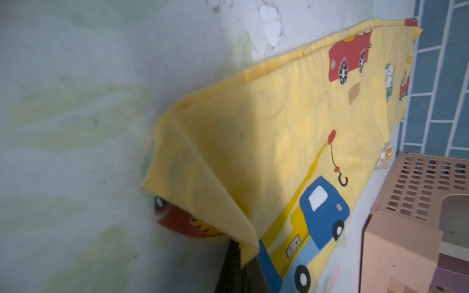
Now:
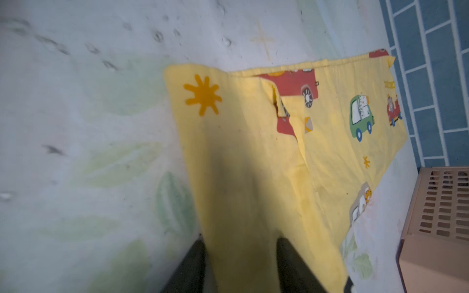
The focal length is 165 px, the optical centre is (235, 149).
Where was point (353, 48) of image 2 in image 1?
[384, 4]
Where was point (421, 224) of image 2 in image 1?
[389, 203]
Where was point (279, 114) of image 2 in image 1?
moved
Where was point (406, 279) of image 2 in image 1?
[367, 247]
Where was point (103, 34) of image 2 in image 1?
out of view
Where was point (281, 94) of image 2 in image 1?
moved
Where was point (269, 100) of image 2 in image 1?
moved
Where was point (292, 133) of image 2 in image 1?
moved
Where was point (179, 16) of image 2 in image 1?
out of view
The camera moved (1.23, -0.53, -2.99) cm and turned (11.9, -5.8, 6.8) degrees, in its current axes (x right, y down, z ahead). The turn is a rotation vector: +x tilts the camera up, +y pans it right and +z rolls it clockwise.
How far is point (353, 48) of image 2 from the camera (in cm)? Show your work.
Match in image 1: (384, 4)
Lens distortion: small, but non-square pixels can throw off triangulation
Estimated depth: about 26.4 cm
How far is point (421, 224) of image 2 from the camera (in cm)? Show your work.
Match in image 1: (389, 203)
Lens distortion: small, but non-square pixels can throw off triangulation
Estimated depth: about 32.1 cm
